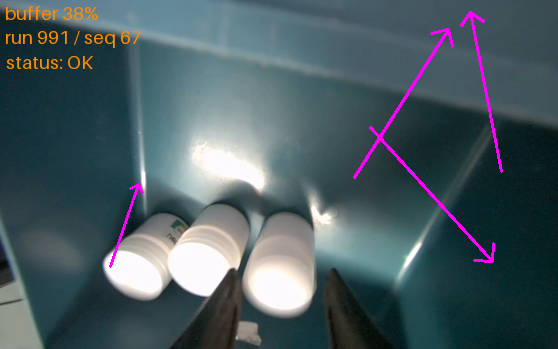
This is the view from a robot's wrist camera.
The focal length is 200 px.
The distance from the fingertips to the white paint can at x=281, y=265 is 0.4 inches.
